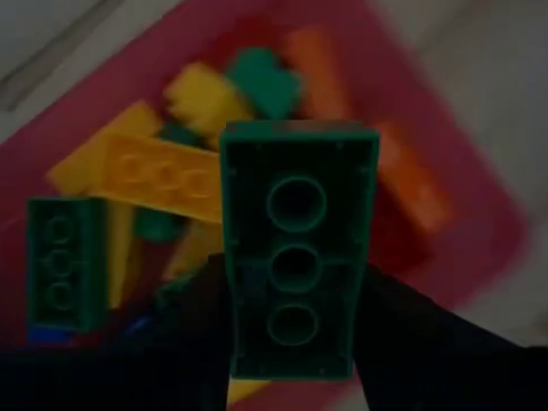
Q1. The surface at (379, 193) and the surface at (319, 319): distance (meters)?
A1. About 0.130 meters, straight-line.

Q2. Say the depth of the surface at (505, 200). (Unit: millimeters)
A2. The depth is 249 millimeters.

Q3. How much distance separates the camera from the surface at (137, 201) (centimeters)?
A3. 17.4 centimeters, roughly.

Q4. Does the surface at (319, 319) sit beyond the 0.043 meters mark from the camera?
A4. yes

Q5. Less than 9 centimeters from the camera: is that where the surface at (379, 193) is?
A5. no

